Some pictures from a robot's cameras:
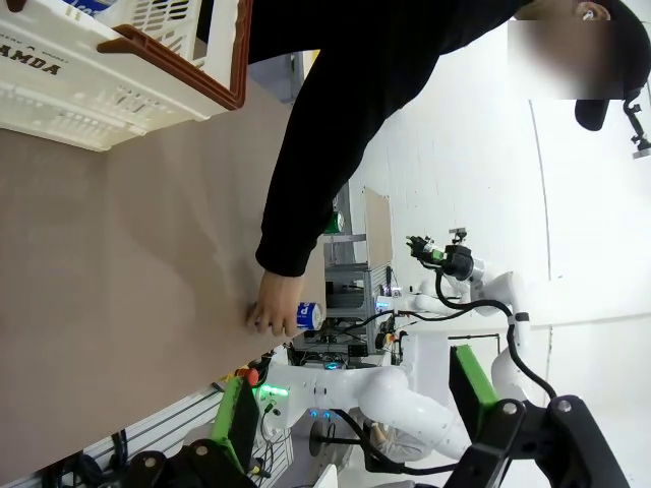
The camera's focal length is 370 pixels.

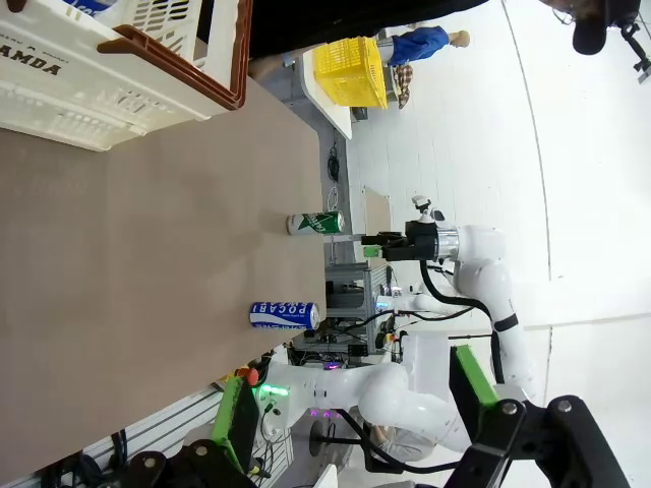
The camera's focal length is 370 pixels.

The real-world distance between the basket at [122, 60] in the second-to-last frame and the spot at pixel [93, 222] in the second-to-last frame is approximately 237 mm.
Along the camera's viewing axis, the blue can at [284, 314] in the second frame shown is 685 mm out.
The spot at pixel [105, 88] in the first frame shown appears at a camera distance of 235 mm.
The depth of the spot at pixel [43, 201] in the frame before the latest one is 301 mm.
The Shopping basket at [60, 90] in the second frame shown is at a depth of 217 mm.
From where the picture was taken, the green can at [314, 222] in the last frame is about 867 mm away.
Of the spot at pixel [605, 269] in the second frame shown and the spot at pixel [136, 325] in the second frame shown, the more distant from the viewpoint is the spot at pixel [605, 269] in the second frame shown.
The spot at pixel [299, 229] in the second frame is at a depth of 890 mm.
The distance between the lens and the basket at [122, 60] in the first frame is 199 mm.
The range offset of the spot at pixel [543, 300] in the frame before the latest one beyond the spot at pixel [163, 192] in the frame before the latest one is 3354 mm.
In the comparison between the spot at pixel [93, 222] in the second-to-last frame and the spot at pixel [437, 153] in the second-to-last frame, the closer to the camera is the spot at pixel [93, 222] in the second-to-last frame.
